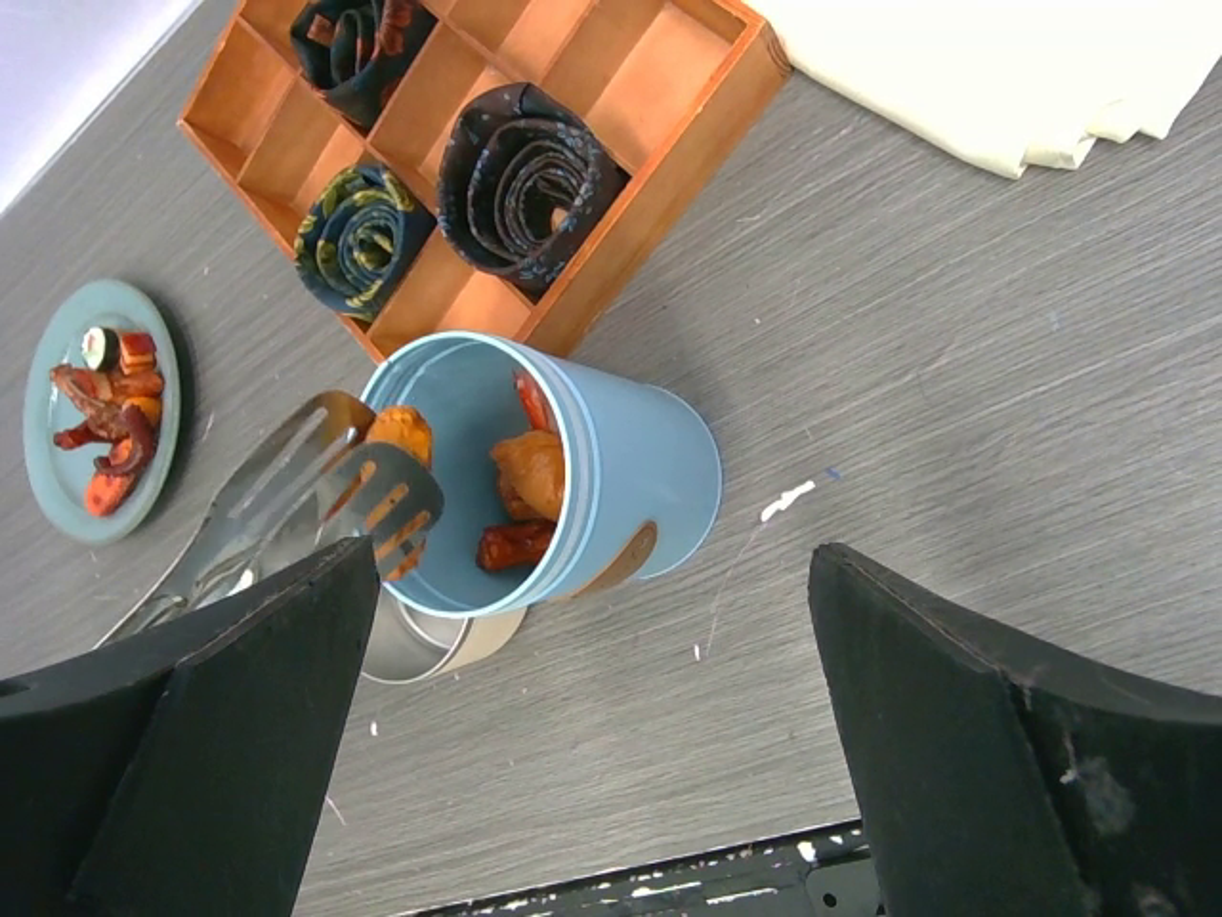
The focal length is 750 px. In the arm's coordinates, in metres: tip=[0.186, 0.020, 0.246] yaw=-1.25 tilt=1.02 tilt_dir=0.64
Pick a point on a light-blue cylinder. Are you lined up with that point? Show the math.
Light-blue cylinder: pixel (642, 463)
Where the gripper would land if lowered straight down: (827, 532)
Error right in the picture: about -0.052 m
Error up in the picture: about 0.029 m
Picture right, in the arm's axes = (cos(yaw), sin(yaw)) = (cos(-1.25), sin(-1.25)) = (0.315, -0.949)
Picture up, in the arm's axes = (-sin(yaw), cos(yaw)) = (0.949, 0.315)
Move = error right * picture right + error up * picture up = -0.052 * (0.315, -0.949) + 0.029 * (0.949, 0.315) = (0.011, 0.058) m
New position = tip + move = (0.186, 0.020) + (0.011, 0.058) = (0.197, 0.078) m
Distance to move = sqrt(0.011^2 + 0.058^2) = 0.059 m
Lined up (within 0.02 m)? 0.059 >= 0.02, so no
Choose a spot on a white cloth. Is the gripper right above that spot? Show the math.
White cloth: pixel (1012, 85)
Where the gripper would land if lowered straight down: (827, 532)
Error right in the picture: about 0.086 m
Error up in the picture: about 0.189 m
Picture right, in the arm's axes = (cos(yaw), sin(yaw)) = (cos(-1.25), sin(-1.25)) = (0.315, -0.949)
Picture up, in the arm's axes = (-sin(yaw), cos(yaw)) = (0.949, 0.315)
Move = error right * picture right + error up * picture up = 0.086 * (0.315, -0.949) + 0.189 * (0.949, 0.315) = (0.206, -0.022) m
New position = tip + move = (0.186, 0.020) + (0.206, -0.022) = (0.392, -0.002) m
Distance to move = sqrt(0.206^2 + (-0.022)^2) = 0.207 m
Lined up (within 0.02 m)? 0.207 >= 0.02, so no
